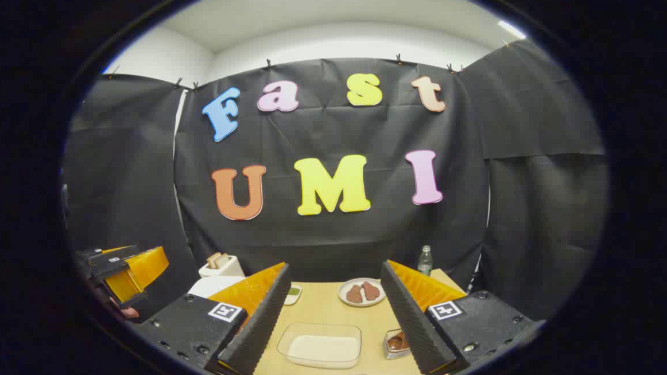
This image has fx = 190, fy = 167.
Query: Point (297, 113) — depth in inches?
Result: roughly 35.0 in
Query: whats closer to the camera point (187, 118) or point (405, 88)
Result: point (187, 118)
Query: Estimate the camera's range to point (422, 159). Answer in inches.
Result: roughly 34.7 in
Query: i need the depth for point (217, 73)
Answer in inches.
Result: roughly 30.7 in
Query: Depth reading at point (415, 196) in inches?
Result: roughly 34.3 in
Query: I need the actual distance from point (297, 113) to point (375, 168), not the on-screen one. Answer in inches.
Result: roughly 20.5 in
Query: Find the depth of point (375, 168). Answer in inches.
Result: roughly 35.3 in
